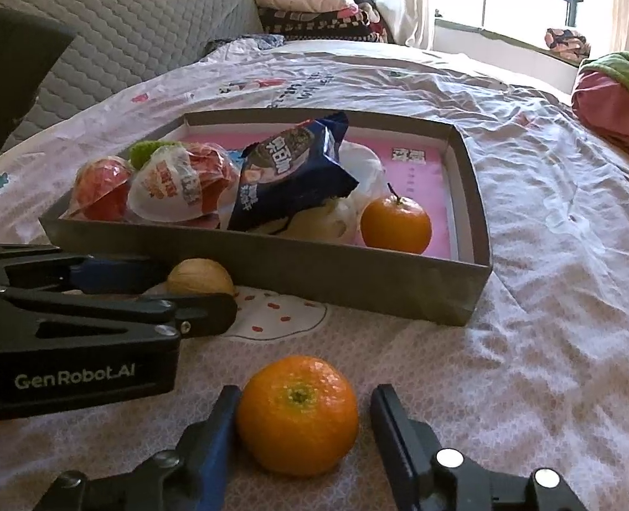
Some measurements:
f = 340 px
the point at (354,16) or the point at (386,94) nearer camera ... the point at (386,94)
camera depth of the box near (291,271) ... 163mm
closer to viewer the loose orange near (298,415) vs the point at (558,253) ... the loose orange near (298,415)
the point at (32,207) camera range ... 273mm
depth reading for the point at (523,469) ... 93mm
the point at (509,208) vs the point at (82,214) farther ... the point at (509,208)
